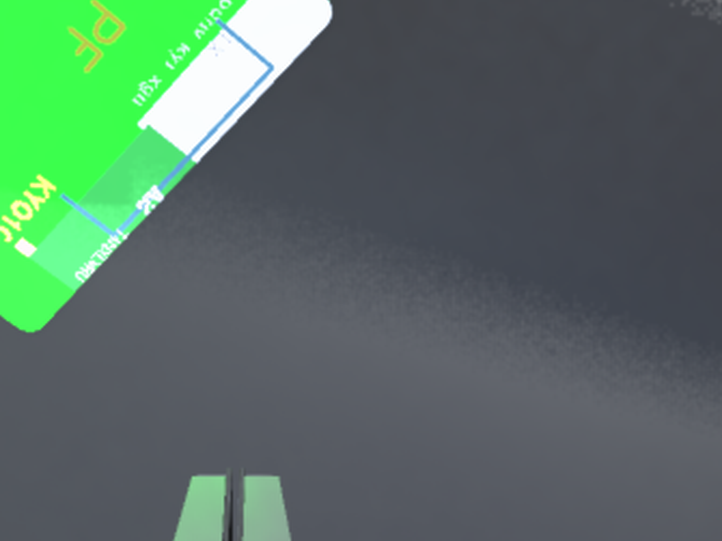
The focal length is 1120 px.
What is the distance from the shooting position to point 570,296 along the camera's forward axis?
0.209 meters

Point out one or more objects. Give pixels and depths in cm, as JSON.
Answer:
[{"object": "card", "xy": [61, 63], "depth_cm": 18.3}]

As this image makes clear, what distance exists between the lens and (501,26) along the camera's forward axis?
7.22 inches

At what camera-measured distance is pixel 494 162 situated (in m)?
0.195

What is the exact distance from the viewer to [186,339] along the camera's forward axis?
21.2 centimetres

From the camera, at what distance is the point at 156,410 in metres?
0.220

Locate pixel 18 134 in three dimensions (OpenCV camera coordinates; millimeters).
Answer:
(-59, -24, 189)

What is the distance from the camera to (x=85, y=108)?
187 mm

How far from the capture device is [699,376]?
0.717 feet

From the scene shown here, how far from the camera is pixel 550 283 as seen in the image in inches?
8.17
